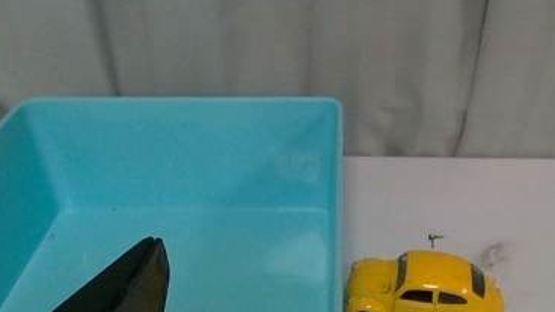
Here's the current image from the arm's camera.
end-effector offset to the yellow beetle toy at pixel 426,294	Right: 4 cm, down: 22 cm and forward: 20 cm
